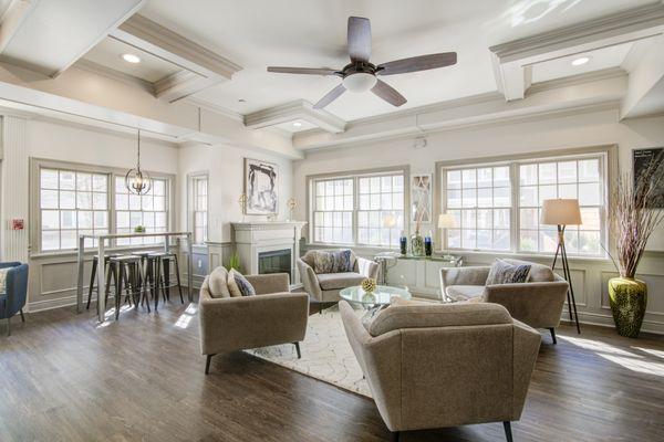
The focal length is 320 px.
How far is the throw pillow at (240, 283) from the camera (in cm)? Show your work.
Edge pixels: (229, 270), (253, 295)
Physical size ≈ 33.1 cm
Apparent size = sqrt((253 - 229)^2 + (295 - 270)^2) = 35 px
Distance from the camera = focal length * physical size / apparent size = 320 * 33.1 / 35 = 302.6 cm
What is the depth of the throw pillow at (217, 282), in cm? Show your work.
Edge pixels: (218, 266), (221, 298)
Physical size ≈ 29.0 cm
Apparent size = sqrt((221 - 218)^2 + (298 - 266)^2) = 32 px
Distance from the camera = focal length * physical size / apparent size = 320 * 29.0 / 32 = 290.0 cm
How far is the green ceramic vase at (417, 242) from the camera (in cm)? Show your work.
Edge pixels: (417, 232), (417, 256)
Physical size ≈ 38.6 cm
Apparent size = 256 - 232 = 24 px
Distance from the camera = focal length * physical size / apparent size = 320 * 38.6 / 24 = 514.7 cm
